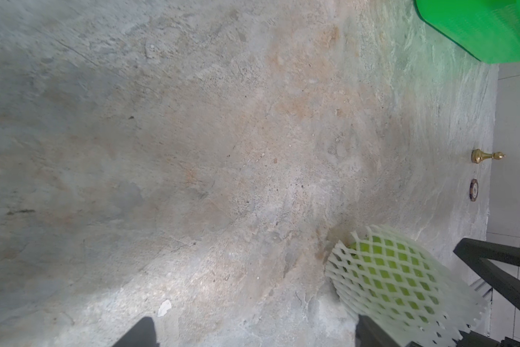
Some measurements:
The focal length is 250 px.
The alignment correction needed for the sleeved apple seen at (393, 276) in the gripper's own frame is 4.3in to the right and 2.6in down.
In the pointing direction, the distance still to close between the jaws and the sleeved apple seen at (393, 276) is 3.3in.
